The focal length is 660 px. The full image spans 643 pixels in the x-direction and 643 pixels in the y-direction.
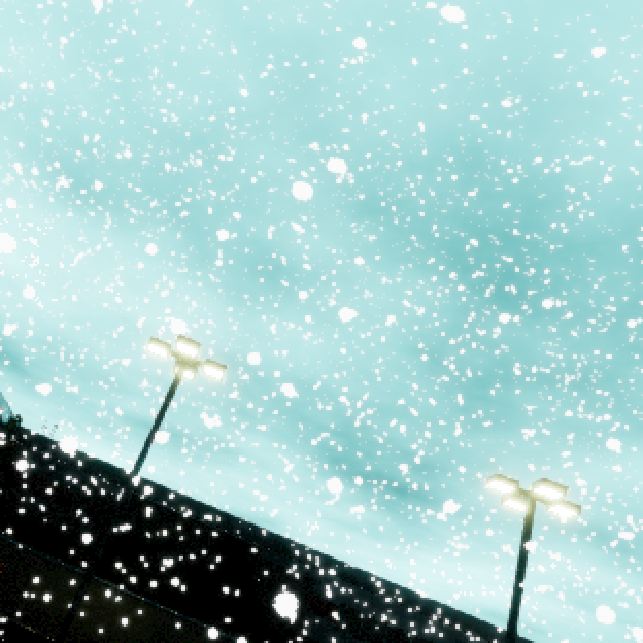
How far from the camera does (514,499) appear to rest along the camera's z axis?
2068cm

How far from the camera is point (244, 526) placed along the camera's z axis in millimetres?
40653

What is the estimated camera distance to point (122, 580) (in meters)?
28.1

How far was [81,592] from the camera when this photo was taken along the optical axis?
1599cm

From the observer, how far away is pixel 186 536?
29.4m

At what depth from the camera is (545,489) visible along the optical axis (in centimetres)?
1934

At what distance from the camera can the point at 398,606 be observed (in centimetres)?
4113

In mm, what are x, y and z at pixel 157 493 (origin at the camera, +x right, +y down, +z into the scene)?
(-10492, 10804, 40186)

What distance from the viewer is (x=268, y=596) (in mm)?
31583

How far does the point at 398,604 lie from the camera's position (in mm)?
41159
